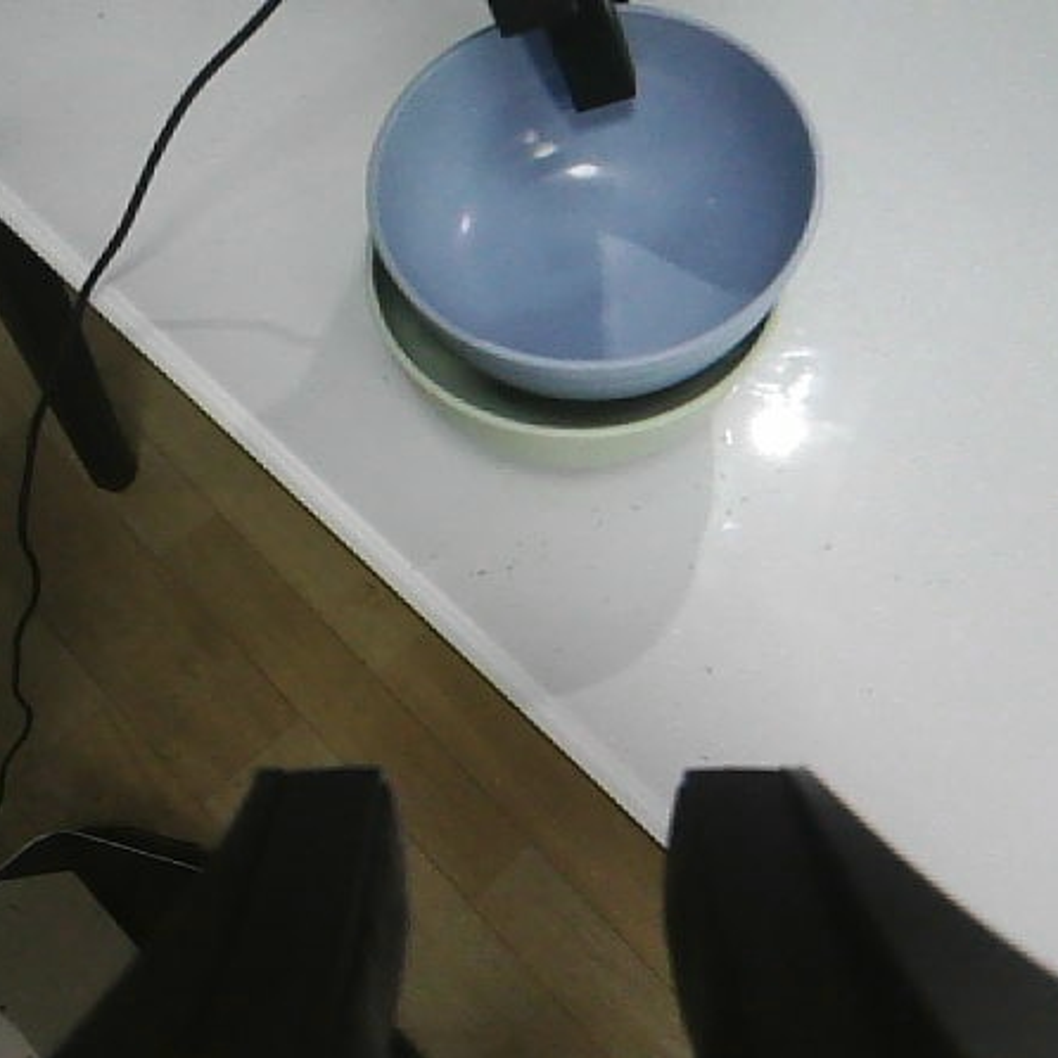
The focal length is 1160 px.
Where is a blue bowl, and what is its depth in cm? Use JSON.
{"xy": [591, 255], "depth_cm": 41.3}
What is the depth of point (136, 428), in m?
1.262
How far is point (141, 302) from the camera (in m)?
0.444
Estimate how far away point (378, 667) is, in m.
1.143
